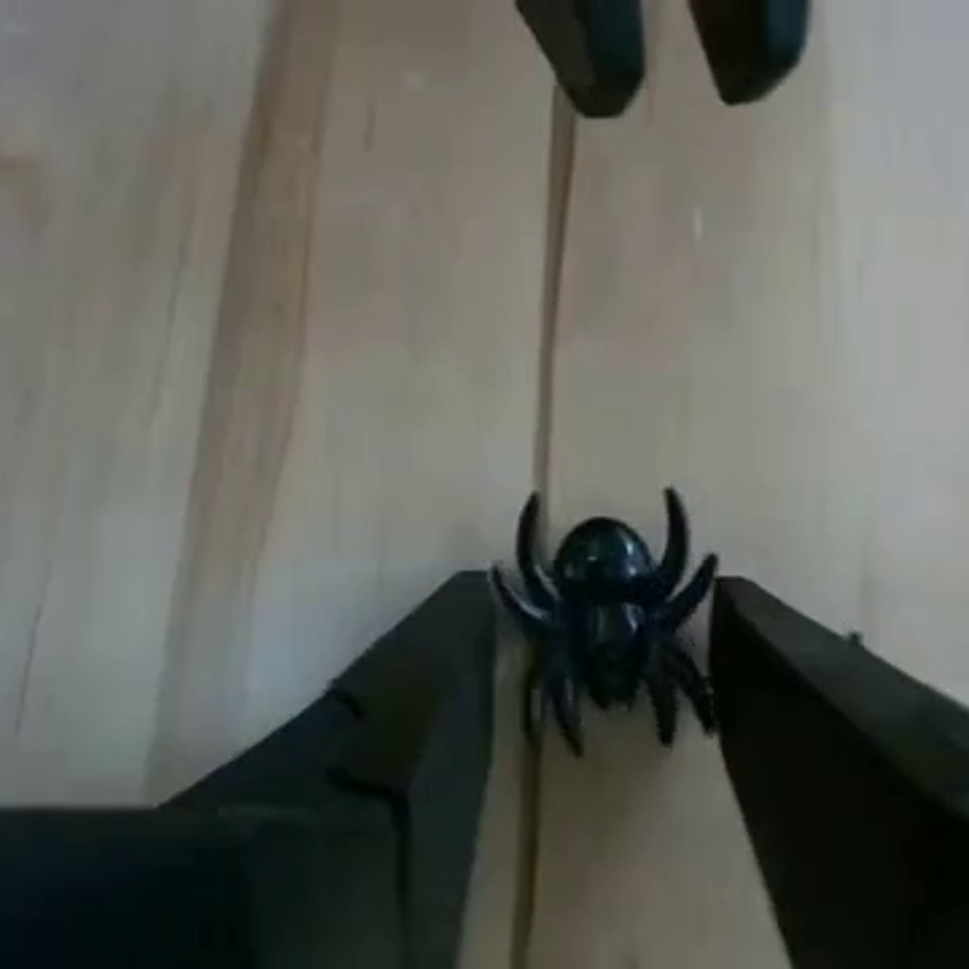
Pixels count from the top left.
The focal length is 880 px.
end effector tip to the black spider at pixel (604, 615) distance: 0.9 centimetres.
